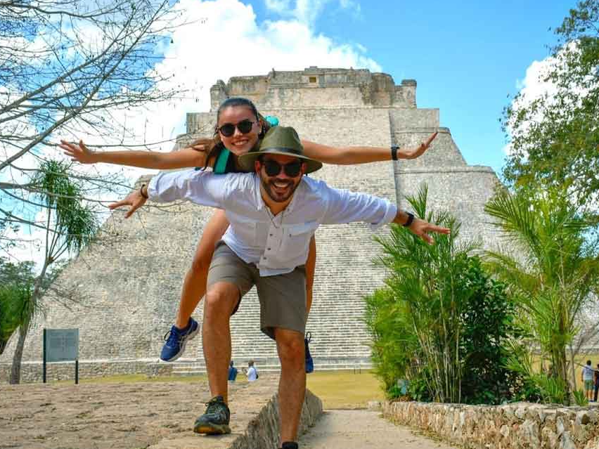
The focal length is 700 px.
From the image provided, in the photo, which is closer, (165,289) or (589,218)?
(589,218)

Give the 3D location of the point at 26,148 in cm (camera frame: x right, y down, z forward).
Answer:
(-208, -58, 544)

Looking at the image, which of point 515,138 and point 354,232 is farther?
point 354,232

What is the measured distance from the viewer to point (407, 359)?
867 cm

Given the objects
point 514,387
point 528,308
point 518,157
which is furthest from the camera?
point 518,157

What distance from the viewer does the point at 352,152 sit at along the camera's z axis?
2.88 meters

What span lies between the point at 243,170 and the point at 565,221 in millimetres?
3893

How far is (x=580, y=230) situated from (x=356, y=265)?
59.5ft

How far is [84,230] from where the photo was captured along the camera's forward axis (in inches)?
328

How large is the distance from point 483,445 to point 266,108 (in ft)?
107

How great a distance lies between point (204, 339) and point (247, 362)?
53.4ft

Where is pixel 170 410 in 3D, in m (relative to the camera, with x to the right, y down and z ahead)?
(-0.64, 0.93, 3.52)

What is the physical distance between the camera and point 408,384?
8.42 m

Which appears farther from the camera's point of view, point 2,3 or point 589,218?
point 589,218

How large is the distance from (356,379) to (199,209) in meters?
14.8

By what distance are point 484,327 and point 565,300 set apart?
1784 mm

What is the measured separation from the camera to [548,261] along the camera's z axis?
18.8ft

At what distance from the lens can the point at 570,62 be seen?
10.6 m

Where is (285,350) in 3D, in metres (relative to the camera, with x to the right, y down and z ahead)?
(-0.06, 0.49, 2.74)

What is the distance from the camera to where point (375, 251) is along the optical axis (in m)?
24.9

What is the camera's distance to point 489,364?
24.5ft

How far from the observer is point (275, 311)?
8.98ft

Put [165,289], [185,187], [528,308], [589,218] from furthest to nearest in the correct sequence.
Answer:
[165,289] → [589,218] → [528,308] → [185,187]
